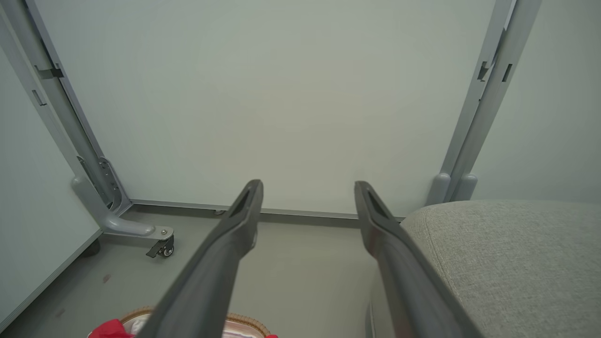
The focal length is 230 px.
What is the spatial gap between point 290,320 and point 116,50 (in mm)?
723

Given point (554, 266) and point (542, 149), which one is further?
point (542, 149)

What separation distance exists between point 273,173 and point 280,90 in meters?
0.226

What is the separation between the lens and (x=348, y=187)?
62.8 centimetres

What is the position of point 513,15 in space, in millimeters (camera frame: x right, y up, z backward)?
(392, 281, -398)

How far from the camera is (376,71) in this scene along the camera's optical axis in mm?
472

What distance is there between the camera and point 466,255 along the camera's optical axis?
25.3 cm

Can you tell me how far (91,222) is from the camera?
1.972 ft

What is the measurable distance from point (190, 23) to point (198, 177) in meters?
0.391

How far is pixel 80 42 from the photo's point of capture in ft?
1.624

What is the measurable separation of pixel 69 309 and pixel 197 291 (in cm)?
77.0

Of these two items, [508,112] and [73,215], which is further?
[73,215]

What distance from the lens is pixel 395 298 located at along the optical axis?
6.5cm

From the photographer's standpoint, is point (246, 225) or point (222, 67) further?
point (222, 67)

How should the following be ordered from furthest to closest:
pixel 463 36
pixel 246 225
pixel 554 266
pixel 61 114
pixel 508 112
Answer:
pixel 61 114, pixel 508 112, pixel 463 36, pixel 554 266, pixel 246 225

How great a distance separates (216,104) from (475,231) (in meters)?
0.547

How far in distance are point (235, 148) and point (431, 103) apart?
0.477m

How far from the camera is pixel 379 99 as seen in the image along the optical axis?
500 mm

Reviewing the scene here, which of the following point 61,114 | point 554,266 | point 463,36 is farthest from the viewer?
point 61,114

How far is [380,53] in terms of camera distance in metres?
0.454

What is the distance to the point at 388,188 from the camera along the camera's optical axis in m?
0.615

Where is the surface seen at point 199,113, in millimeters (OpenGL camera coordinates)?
(-250, 135, -562)

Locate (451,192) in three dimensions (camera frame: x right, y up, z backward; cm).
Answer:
(39.6, -6.5, -59.3)
